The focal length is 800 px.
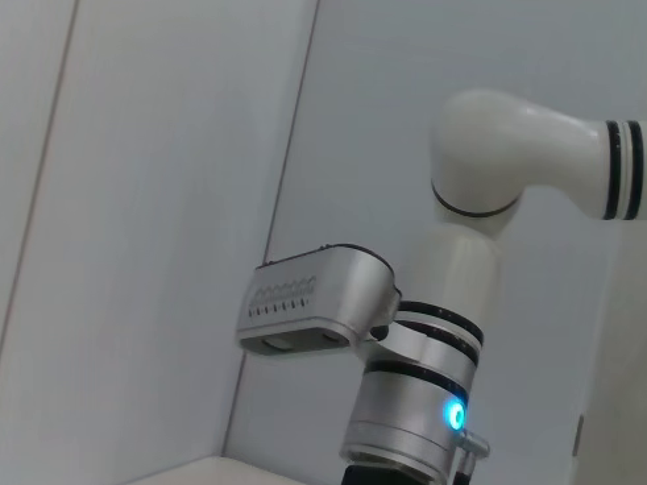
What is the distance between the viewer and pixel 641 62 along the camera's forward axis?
78.4cm

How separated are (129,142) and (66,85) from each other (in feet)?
0.282

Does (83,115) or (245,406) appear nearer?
(83,115)

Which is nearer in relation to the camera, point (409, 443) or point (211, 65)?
point (409, 443)

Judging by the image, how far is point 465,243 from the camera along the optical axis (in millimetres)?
541

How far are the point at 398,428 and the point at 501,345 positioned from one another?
366 mm

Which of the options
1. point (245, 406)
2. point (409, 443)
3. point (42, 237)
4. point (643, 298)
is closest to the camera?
point (409, 443)

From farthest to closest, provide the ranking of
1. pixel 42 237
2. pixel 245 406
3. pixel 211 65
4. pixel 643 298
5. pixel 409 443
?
pixel 643 298
pixel 245 406
pixel 211 65
pixel 42 237
pixel 409 443

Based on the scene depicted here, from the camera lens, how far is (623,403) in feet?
5.124

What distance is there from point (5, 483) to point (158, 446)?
7.79 inches

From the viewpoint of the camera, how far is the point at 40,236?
1.984ft

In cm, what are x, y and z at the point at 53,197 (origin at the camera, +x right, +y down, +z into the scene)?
(-20.1, -3.4, 60.8)

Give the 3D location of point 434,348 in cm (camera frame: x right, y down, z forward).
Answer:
(7.0, 6.7, 50.5)

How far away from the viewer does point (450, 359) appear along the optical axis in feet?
1.660

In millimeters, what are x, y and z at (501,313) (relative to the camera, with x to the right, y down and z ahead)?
(183, 72, 821)

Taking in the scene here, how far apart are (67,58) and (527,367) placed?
519 millimetres

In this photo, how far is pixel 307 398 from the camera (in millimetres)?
895

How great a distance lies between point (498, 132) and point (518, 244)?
34.2cm

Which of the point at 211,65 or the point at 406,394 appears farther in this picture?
the point at 211,65

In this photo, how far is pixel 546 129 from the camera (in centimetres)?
49.5

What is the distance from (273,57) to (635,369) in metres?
1.064

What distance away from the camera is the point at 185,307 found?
798 millimetres

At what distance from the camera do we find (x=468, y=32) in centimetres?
84.1
